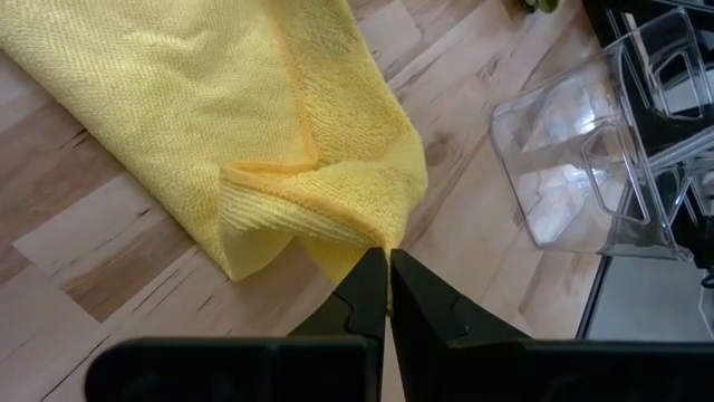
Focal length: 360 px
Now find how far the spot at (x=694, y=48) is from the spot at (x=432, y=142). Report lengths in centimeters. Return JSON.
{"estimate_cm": 49.0}
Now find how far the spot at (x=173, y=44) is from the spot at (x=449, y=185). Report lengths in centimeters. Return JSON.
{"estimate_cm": 20.6}
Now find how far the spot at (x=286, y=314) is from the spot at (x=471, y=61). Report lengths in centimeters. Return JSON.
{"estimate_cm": 26.8}
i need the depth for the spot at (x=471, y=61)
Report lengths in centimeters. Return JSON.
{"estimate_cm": 32.4}
